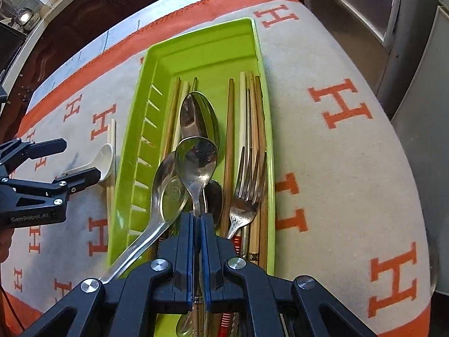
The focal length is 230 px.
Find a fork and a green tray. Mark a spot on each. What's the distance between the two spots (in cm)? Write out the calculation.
Fork: at (246, 199), depth ≈ 15.9 cm
Green tray: at (212, 55), depth ≈ 21.9 cm
Difference in the image plane ≈ 14.4 cm
Depth difference = 21.9 − 15.9 = 6.0 cm
Total distance = √(difference in the image plane² + depth difference²) = √(14.4² + 6.0²) = 15.6 cm
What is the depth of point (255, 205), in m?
0.15
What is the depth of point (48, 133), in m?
0.36
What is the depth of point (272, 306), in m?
0.06
